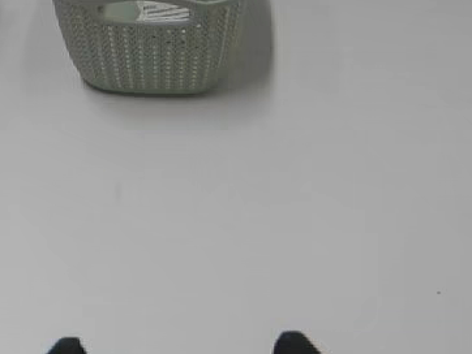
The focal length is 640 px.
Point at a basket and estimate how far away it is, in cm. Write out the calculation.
Position in the image: (138, 38)
Edge pixels: (61, 29), (240, 29)
Size in pixels = 240 − 61 = 179 px
True size ≈ 13.4 cm
Distance from the camera = focal length × true size / size in pixels = 640 × 13.4 / 179 = 47.9 cm
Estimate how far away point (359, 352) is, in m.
0.386
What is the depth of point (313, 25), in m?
0.587
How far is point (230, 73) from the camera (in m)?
0.543
